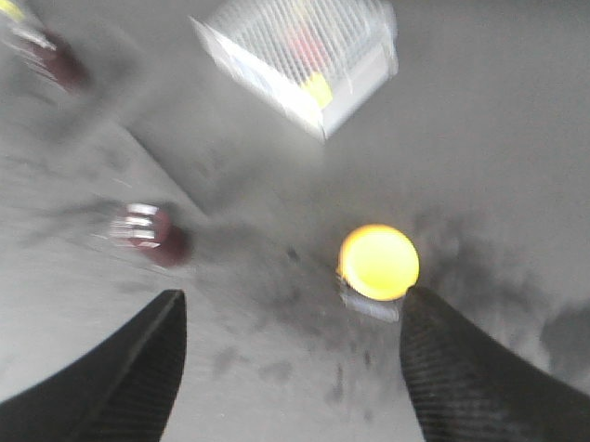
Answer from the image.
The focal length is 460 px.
**Question:** The spot at (354, 268): more than 0.11 metres from the lens or not?
**Answer:** yes

**Question:** Can you measure the spot at (354, 268) to the spot at (530, 184)? Tell me briefly.
**Answer:** About 0.158 metres, straight-line.

**Question:** What distance is there between the spot at (166, 286) and the spot at (310, 173)? Tell me briefly.
**Answer:** Best guess: 0.128 metres.

